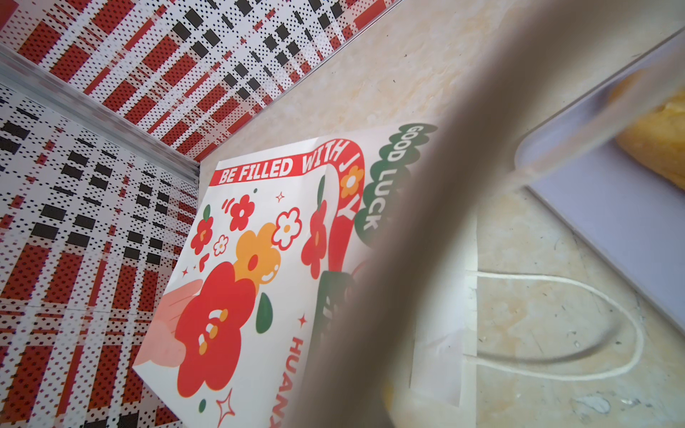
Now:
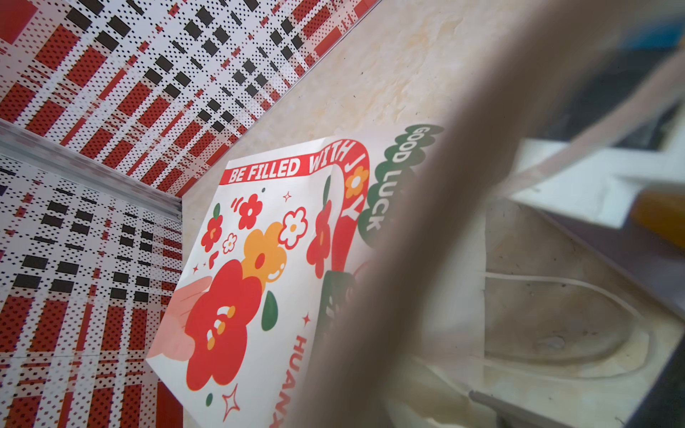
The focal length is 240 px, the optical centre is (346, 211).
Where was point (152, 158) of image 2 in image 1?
[174, 118]
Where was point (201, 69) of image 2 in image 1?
[232, 28]
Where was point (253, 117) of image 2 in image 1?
[280, 87]
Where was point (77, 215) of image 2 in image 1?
[97, 169]
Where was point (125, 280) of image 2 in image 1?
[139, 241]
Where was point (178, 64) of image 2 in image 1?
[208, 20]
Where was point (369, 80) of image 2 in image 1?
[413, 65]
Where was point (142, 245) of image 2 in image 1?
[158, 206]
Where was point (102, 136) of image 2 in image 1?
[125, 89]
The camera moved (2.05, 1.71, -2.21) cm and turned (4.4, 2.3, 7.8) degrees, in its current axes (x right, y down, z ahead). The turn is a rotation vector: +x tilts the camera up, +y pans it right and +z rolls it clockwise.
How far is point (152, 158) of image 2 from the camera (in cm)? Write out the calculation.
Same point in image 1: (174, 118)
Lens distortion: small
Corrected for the turn = (174, 118) rotated by (-4.4, -2.3, -7.8) degrees = (153, 161)
Shift in y = 161 - 158 = 3 px, too small to triangulate
Depth by eye ≈ 53.1 cm
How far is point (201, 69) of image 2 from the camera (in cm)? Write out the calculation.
Same point in image 1: (232, 28)
Lens distortion: small, but non-square pixels can throw off triangulation
Depth by eye ≈ 47.5 cm
